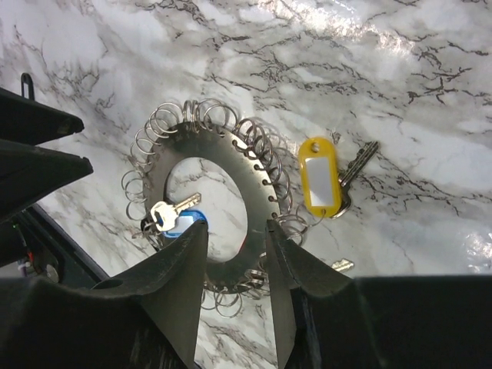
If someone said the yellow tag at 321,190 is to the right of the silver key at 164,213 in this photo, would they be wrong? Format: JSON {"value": "no"}
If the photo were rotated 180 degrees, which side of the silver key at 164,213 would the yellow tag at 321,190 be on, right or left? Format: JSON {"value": "left"}
